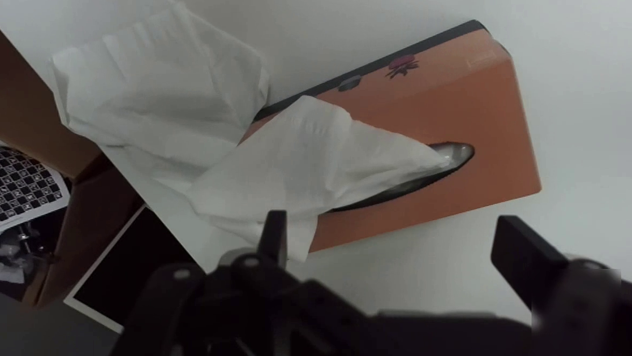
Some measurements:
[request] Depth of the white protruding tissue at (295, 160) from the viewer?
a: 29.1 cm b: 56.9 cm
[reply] a
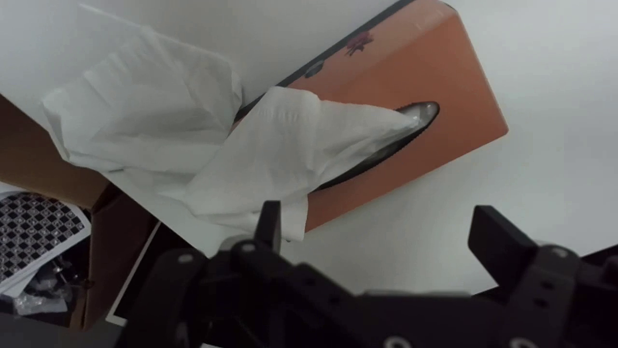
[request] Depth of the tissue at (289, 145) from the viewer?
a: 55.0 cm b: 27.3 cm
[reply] b
